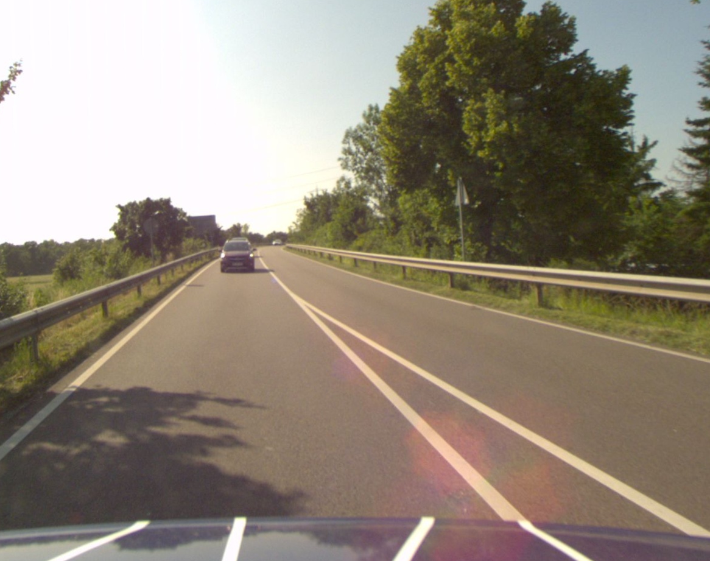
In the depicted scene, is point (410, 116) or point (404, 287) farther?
point (410, 116)

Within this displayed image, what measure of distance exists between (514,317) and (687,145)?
32.6m

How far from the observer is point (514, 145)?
1601 cm

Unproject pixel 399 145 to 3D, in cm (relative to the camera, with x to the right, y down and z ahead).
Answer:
(141, -470, 1963)

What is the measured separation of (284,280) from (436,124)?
25.1ft

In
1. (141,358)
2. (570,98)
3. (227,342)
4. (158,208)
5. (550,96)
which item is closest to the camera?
(141,358)

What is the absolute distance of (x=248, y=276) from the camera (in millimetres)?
22942

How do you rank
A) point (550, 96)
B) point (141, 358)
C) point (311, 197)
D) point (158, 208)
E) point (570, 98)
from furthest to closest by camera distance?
point (311, 197) > point (158, 208) > point (550, 96) > point (570, 98) > point (141, 358)

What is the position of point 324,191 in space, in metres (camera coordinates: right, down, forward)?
(-3.99, -10.77, 67.07)

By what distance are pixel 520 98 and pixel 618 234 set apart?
499 centimetres

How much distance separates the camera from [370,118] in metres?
33.2

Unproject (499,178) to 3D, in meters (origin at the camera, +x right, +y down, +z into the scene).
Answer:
(3.84, -2.90, 16.51)

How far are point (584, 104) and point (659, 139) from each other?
27238 millimetres

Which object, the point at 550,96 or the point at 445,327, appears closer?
the point at 445,327

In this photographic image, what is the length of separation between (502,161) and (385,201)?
19.2 meters

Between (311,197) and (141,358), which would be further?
(311,197)

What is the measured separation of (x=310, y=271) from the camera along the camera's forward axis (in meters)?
25.6

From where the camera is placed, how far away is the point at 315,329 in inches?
396

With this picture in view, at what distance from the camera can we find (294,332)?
387 inches

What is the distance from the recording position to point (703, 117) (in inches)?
1436

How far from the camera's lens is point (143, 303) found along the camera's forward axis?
13.9 meters

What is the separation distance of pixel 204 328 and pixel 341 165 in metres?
26.1

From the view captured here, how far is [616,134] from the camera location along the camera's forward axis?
745 inches
